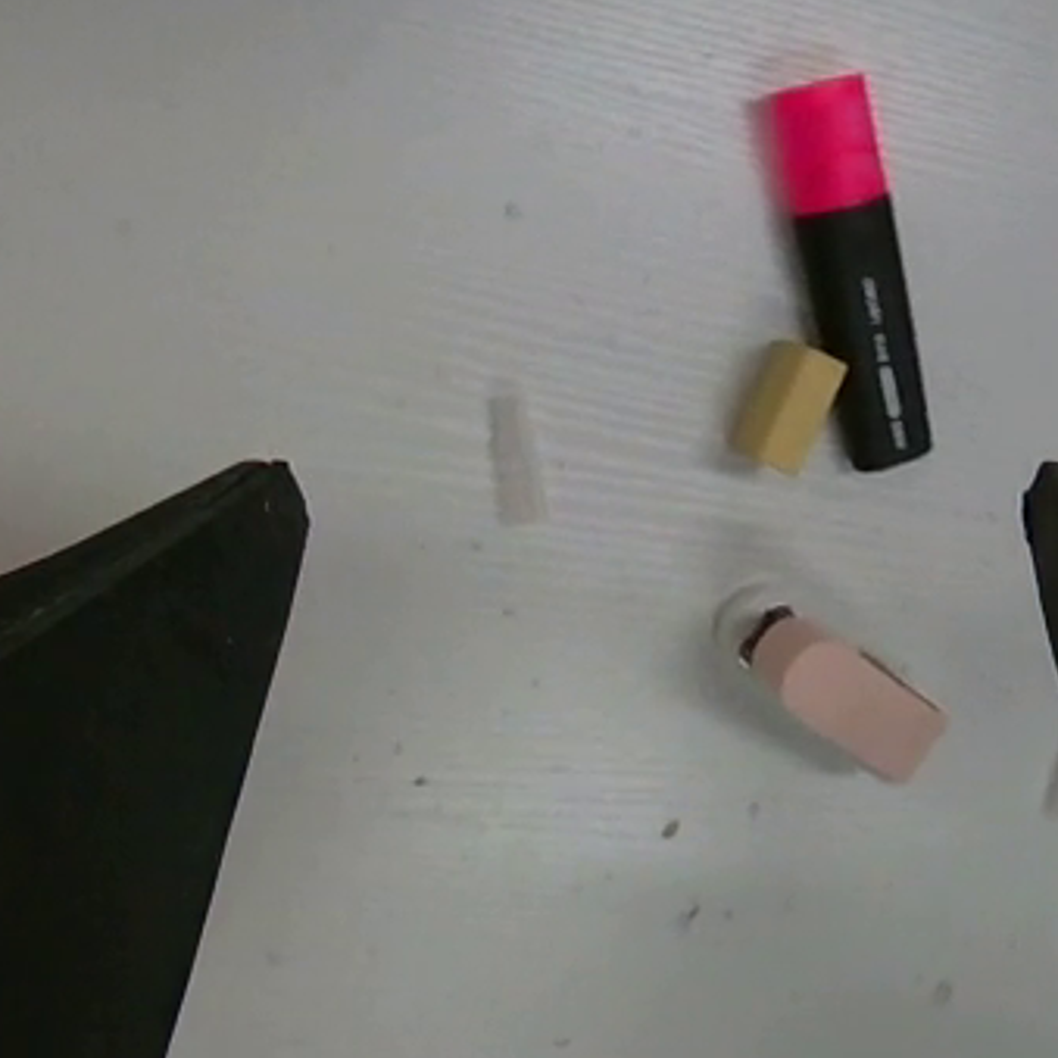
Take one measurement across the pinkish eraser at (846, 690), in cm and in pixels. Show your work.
Physical size ≈ 2.3 cm
Edge pixels: (817, 733), (869, 659)
Apparent size = √((869 - 817)² + (733 - 659)²) = 90 px
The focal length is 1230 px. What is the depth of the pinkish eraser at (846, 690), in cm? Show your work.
Depth = focal length · physical size / apparent size = 1230 · 2.3 / 90 = 31.4 cm
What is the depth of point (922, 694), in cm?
35.4
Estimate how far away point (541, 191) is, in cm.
30.4
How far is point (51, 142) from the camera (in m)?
0.27
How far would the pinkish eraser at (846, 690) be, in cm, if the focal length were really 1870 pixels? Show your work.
Depth = focal length · physical size / apparent size = 1870 · 2.3 / 90 = 47.8 cm
